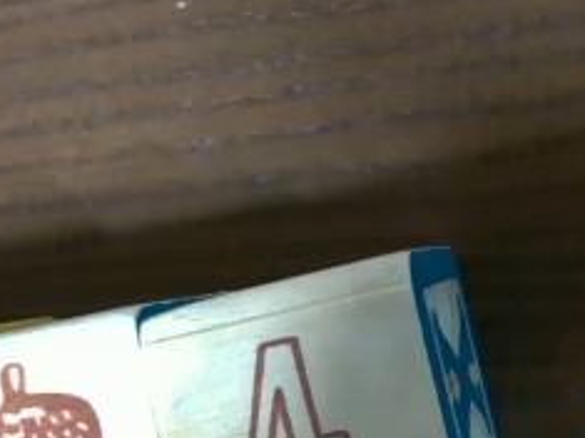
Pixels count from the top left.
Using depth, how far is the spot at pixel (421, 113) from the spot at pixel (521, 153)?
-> 0.014 metres
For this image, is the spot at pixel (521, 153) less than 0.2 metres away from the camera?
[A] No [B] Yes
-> [B]
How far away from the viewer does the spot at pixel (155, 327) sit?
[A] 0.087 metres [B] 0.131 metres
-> [A]
